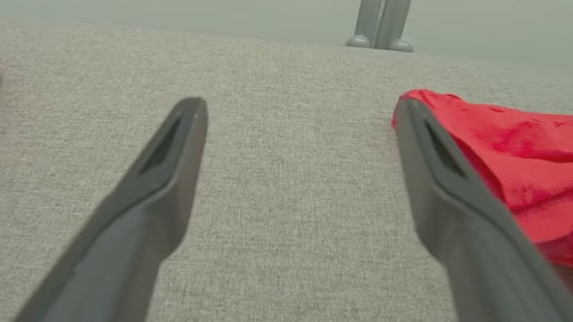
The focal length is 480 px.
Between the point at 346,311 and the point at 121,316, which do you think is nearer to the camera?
the point at 121,316

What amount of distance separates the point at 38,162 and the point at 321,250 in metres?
0.16

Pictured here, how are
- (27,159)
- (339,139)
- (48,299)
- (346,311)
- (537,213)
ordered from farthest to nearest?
(339,139)
(27,159)
(537,213)
(346,311)
(48,299)

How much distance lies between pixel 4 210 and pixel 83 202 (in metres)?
0.04

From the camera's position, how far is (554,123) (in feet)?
0.98

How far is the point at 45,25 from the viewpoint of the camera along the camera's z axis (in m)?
0.39

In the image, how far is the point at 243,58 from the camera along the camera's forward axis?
37.2 cm

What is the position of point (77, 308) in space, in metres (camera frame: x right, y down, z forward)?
(-0.028, 0.019, 0.065)

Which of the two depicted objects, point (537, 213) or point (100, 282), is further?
point (537, 213)

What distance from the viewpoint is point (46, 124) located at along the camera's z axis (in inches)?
11.09

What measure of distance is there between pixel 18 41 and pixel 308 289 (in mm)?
306

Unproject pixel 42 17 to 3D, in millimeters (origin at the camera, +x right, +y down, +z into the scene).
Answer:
(-374, -218, 693)

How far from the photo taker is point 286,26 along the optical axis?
71.8 centimetres

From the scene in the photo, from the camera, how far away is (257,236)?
9.21 inches

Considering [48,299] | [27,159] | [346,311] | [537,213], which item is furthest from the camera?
[27,159]

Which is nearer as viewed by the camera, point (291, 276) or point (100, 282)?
point (100, 282)

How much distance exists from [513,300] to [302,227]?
0.18 m

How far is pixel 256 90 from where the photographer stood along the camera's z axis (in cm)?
33.2

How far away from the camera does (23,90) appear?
1.008 ft

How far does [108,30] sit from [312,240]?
27.4 centimetres

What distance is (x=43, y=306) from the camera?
0.211ft

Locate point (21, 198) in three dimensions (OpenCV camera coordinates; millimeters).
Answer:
(-132, 19, 238)
